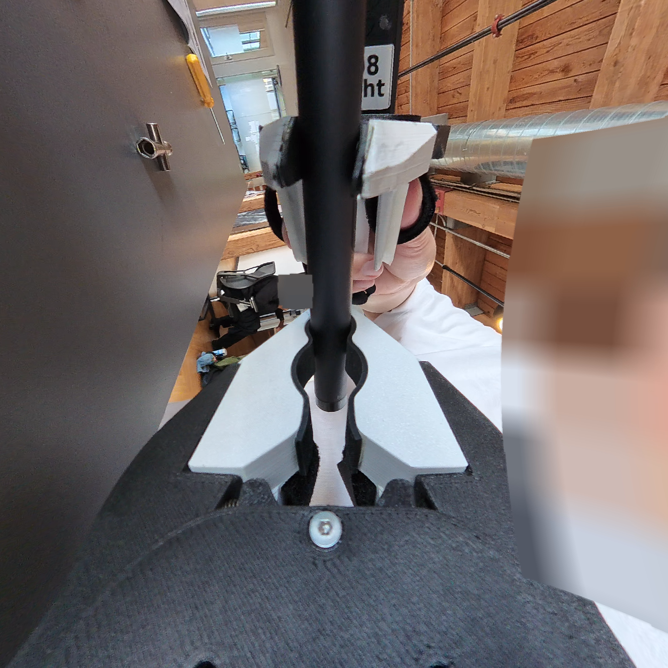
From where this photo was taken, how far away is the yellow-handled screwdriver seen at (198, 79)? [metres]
0.419 metres
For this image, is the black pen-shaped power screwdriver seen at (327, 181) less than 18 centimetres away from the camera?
yes
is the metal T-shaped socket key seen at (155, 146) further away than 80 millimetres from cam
yes
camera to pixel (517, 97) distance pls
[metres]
2.436 metres
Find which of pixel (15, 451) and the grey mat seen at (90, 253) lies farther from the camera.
the grey mat seen at (90, 253)
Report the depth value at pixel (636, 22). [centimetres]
141.9 centimetres
